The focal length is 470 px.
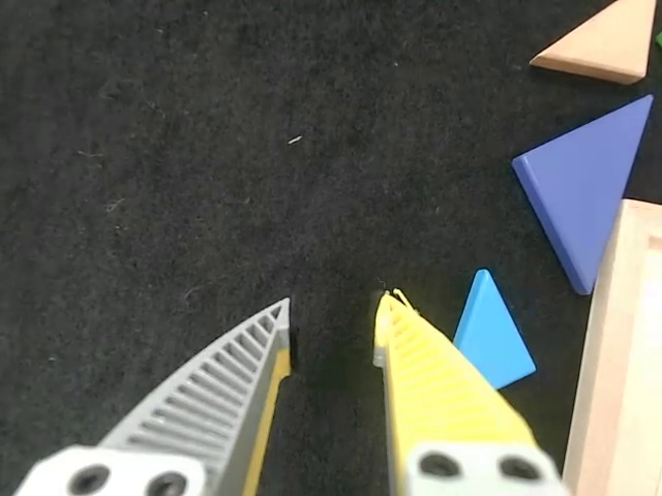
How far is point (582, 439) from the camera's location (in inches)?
5.68

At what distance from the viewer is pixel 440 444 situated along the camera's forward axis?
0.078 m

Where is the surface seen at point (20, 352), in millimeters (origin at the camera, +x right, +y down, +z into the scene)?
(-95, 35, 150)

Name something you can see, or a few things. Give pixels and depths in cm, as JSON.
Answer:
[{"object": "light blue triangle", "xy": [491, 334], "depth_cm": 14.2}]

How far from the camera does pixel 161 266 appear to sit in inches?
5.98

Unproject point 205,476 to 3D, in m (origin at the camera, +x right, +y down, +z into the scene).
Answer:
(-0.017, 0.035, 0.071)

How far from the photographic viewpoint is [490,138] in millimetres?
155

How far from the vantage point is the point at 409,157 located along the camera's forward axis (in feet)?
0.506

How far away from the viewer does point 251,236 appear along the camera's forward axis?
153 mm

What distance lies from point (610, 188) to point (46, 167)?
0.587ft

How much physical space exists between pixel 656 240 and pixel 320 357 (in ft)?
0.366

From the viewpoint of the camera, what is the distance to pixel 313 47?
6.14 inches

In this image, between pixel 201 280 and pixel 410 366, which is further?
pixel 201 280

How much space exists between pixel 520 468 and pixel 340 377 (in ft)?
0.264

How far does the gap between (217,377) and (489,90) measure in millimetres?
124

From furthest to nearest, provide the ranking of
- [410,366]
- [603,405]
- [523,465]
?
[603,405]
[410,366]
[523,465]

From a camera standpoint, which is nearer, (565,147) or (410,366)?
(410,366)

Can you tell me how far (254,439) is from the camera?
0.095 meters
